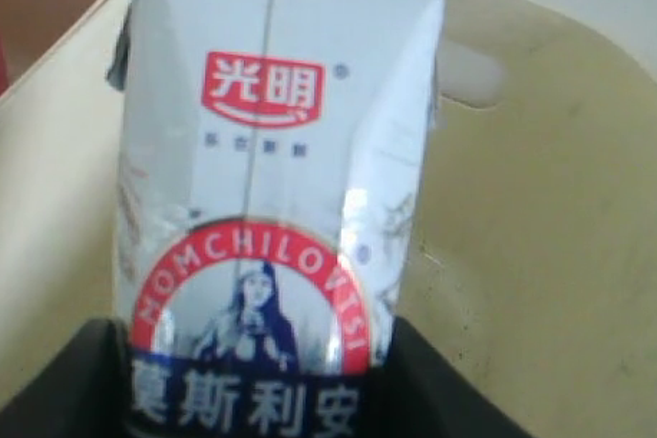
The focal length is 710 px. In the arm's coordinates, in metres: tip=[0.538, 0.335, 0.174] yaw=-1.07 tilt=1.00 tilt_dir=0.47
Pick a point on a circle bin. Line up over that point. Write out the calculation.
Circle bin: at (547, 282)
Spot straight below the gripper: (247, 367)
Gap right in the image: about 0.116 m
Gap up in the image: about 0.081 m
Image right, in the arm's axes = (cos(yaw), sin(yaw)) = (cos(-1.07), sin(-1.07)) = (0.480, -0.877)
Image up, in the arm's axes = (-sin(yaw), cos(yaw)) = (0.877, 0.480)
Move = gap right * image right + gap up * image up = 0.116 * (0.480, -0.877) + 0.081 * (0.877, 0.480) = (0.127, -0.063) m
Goal = tip + move = (0.538, 0.335) + (0.127, -0.063) = (0.665, 0.272) m
Length of the move = sqrt(0.127^2 + (-0.063)^2) = 0.142 m
Lined up to begin with (within 0.02 m)? 0.142 >= 0.02, so no
